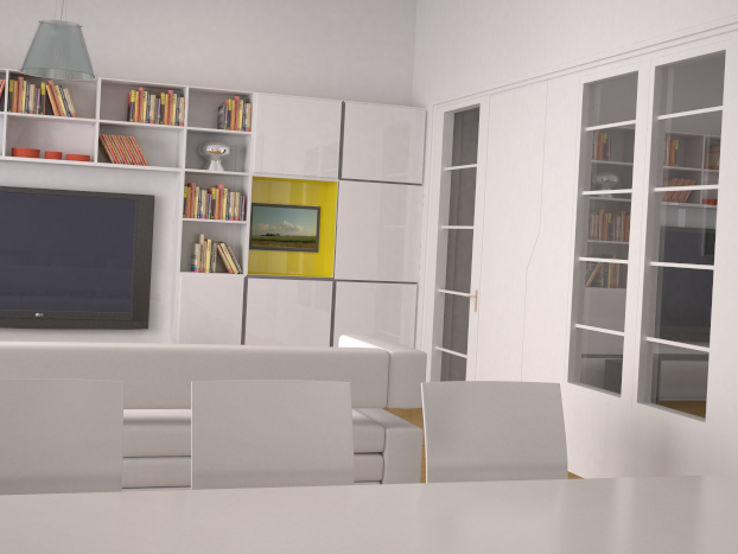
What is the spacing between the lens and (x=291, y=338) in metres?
8.56

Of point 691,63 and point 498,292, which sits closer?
point 691,63

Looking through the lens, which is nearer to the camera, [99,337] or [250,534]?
[250,534]

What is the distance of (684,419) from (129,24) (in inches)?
212

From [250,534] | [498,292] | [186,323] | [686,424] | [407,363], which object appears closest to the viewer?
[250,534]

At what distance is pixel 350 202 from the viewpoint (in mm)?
8665

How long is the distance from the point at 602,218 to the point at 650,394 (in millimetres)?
1123

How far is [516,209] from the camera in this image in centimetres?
722

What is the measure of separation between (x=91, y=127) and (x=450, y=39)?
2.94 metres

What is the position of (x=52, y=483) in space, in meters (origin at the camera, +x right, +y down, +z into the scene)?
(-0.85, 0.55, 2.82)

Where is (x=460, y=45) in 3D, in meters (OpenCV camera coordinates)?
(0.72, -1.82, 8.22)

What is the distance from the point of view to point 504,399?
3.32 meters

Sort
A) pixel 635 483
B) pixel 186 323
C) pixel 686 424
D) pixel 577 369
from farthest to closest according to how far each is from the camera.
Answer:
pixel 186 323 → pixel 577 369 → pixel 686 424 → pixel 635 483

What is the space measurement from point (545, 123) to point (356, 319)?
2621 millimetres

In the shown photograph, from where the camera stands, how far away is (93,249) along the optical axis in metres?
8.23

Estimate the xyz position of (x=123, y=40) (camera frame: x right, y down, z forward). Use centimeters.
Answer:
(-197, -189, 839)

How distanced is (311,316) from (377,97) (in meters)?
2.02

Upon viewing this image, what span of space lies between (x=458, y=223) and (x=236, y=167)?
1.90 meters

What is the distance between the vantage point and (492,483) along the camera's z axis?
2813 mm

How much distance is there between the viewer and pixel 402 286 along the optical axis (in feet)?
29.0

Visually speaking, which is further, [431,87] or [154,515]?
[431,87]

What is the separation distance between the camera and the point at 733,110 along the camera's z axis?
508 cm

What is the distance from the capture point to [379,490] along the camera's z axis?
2.67m
